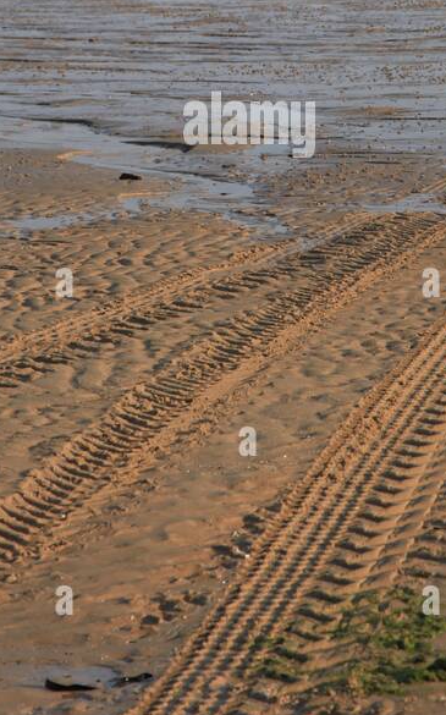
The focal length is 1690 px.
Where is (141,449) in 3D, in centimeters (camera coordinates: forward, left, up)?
(702, 34, -37)

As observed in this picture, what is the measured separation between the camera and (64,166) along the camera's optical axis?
1352cm

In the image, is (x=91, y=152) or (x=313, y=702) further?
(x=91, y=152)

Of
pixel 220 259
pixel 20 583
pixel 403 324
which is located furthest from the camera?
pixel 220 259

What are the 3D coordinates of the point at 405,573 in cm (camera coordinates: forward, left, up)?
(568, -60, -71)

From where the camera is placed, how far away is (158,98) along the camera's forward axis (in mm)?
17096

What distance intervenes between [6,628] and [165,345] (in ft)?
10.6

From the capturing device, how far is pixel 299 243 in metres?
10.8

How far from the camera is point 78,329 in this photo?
8865mm

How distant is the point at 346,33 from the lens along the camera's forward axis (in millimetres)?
22428

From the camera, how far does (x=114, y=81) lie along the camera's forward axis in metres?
18.4

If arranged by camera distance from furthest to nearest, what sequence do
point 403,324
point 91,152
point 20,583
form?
1. point 91,152
2. point 403,324
3. point 20,583

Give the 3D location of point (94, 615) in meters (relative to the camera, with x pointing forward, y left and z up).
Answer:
(5.55, 0.41, -0.82)

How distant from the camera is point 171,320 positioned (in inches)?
355

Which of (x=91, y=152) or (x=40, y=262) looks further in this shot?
(x=91, y=152)

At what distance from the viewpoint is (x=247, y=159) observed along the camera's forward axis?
13.9 meters

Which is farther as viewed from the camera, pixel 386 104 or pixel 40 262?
pixel 386 104

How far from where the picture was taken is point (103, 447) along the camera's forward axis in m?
7.05

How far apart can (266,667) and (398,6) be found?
2169cm

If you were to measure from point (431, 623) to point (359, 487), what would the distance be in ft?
4.08

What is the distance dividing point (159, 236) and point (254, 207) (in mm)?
1187

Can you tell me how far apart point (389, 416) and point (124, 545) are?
1.70 metres

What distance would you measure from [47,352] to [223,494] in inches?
85.8
